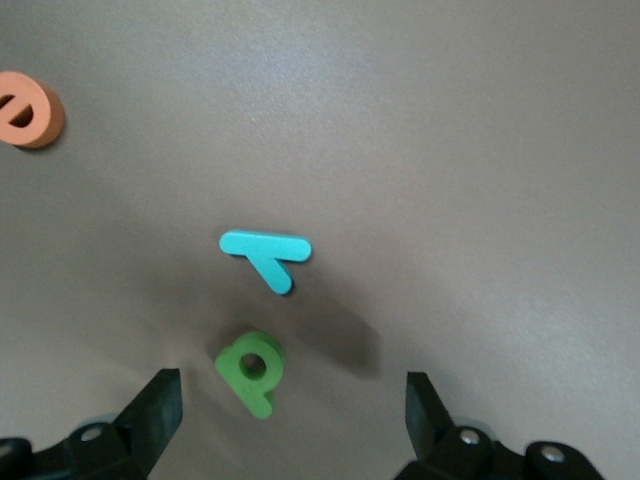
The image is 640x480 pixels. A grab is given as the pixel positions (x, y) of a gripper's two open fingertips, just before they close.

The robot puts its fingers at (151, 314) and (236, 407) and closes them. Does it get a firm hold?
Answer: No

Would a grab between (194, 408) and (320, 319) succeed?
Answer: Yes

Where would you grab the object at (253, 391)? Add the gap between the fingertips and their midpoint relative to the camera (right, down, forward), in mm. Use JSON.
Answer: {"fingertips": [[216, 401], [305, 335]], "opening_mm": 47, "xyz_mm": [-26, 53, 162]}

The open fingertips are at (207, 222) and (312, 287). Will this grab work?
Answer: Yes

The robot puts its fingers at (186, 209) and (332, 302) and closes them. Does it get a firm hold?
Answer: Yes

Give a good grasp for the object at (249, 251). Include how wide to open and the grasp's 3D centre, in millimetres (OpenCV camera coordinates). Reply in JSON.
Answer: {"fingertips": [[234, 288], [306, 203]], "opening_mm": 45, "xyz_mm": [-21, 2, 155]}

